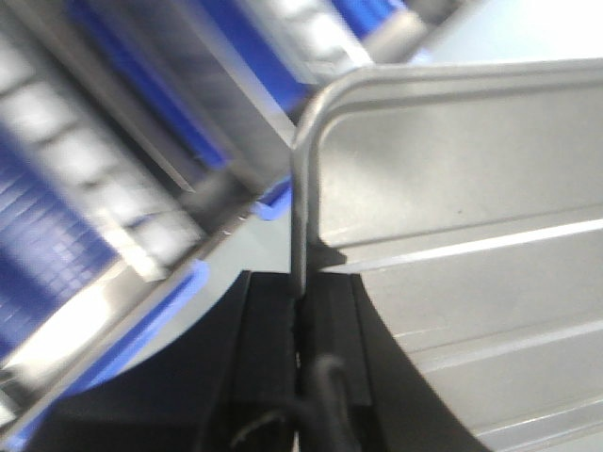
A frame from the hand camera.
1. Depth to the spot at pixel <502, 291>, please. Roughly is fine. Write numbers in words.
one hundred eighty-two millimetres
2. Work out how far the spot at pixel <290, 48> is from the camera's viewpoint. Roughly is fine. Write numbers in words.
three hundred twenty-four millimetres
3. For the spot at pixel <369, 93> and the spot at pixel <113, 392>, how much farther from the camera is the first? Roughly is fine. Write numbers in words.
sixty-six millimetres
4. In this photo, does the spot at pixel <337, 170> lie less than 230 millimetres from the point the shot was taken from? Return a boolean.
true
